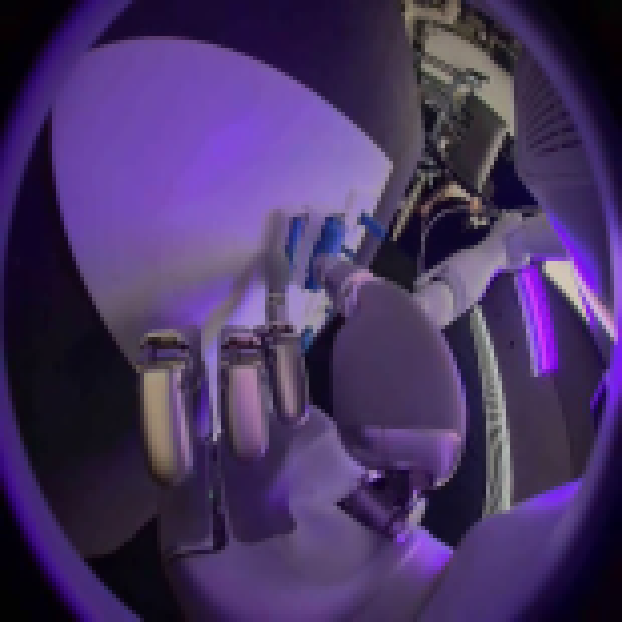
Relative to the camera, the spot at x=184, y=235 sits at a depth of 0.066m.
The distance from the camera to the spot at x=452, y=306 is 0.292m.
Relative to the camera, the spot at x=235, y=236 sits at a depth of 0.092m.
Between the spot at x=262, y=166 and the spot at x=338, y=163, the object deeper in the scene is the spot at x=338, y=163.
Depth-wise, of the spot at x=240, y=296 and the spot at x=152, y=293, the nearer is the spot at x=152, y=293.
